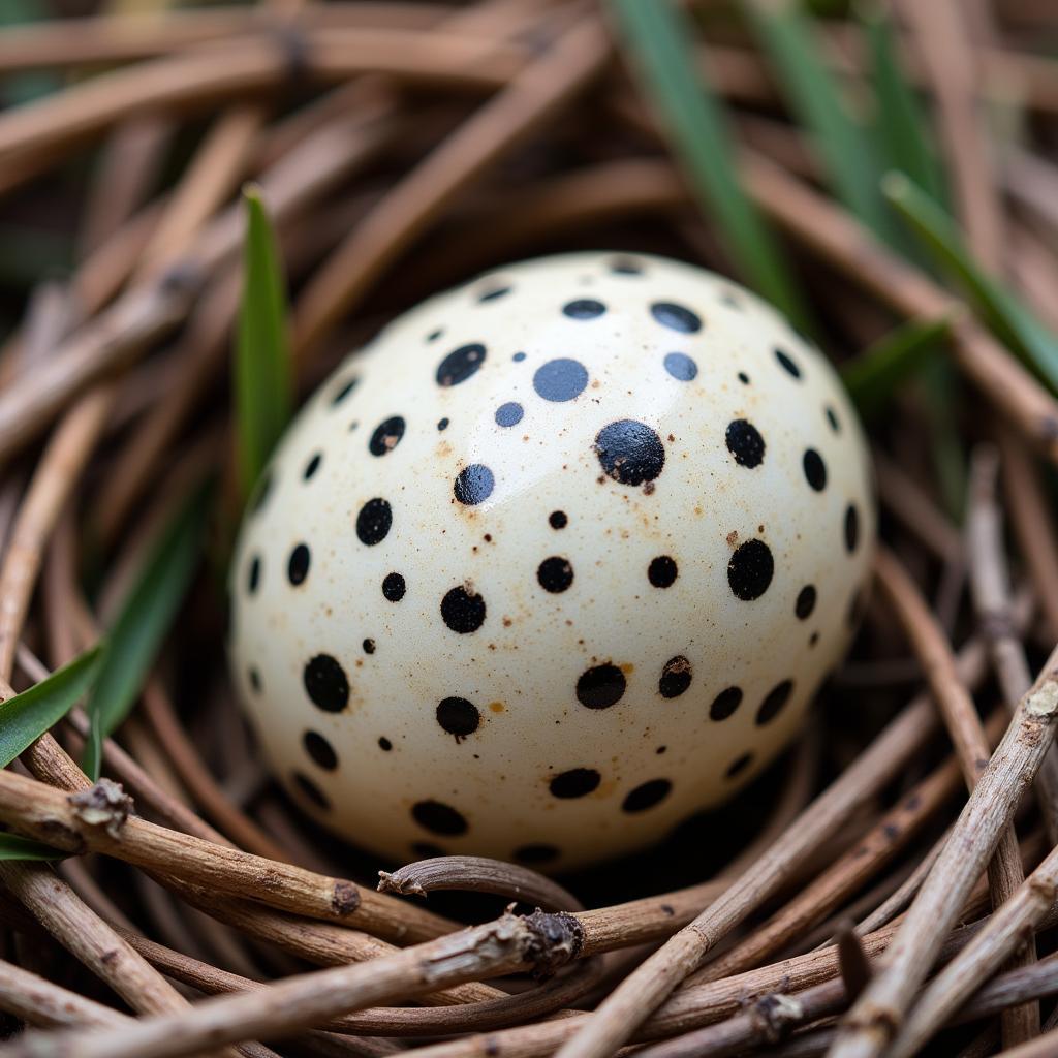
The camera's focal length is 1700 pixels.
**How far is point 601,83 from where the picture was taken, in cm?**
11 cm

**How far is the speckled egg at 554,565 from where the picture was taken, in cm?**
8 cm

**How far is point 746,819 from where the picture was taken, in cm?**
9 cm

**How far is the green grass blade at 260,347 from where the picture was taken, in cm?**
9 cm

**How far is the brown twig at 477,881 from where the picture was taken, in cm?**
8 cm

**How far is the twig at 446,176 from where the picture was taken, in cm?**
10 cm

